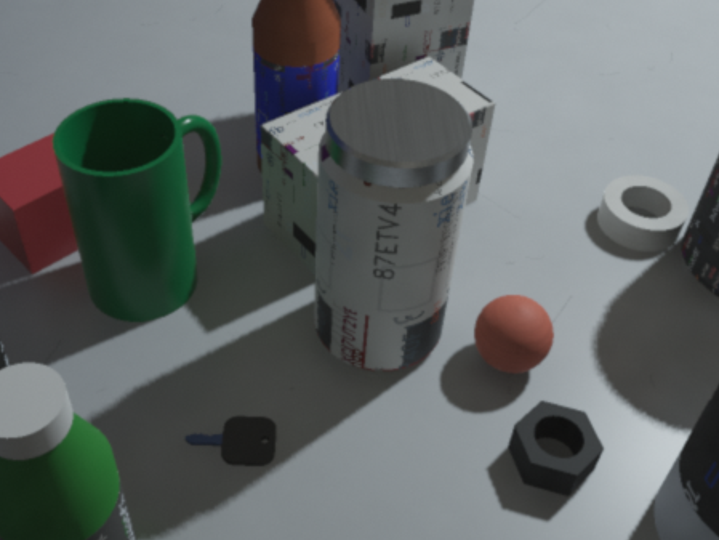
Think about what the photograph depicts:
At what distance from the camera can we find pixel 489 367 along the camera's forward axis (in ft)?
1.630

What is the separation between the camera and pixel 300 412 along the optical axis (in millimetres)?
469

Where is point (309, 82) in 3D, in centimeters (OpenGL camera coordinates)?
(-3.0, 11.5, -53.6)

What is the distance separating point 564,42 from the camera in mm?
739

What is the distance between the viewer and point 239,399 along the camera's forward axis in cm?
47.2

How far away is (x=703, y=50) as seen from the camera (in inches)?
29.13

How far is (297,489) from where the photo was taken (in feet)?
1.435

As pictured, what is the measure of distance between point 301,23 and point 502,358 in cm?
22.3

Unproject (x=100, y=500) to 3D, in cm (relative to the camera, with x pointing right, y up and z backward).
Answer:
(-9.3, -8.3, -31.4)

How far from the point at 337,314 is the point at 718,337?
0.228m

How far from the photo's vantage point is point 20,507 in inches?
11.75

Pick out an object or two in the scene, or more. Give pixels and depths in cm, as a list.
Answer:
- nut (564, 431): 45.9 cm
- key (242, 441): 45.1 cm
- mug (136, 204): 44.3 cm

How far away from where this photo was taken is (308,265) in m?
0.539
